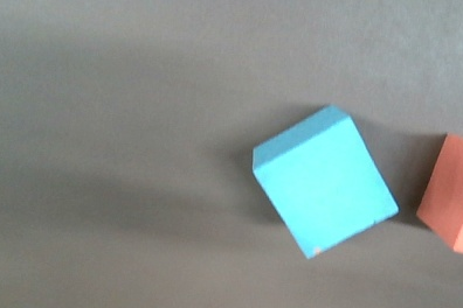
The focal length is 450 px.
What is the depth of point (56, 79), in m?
0.28
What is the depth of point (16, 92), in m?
0.28
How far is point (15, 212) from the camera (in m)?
0.31
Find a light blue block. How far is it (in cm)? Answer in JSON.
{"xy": [316, 170], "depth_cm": 24.2}
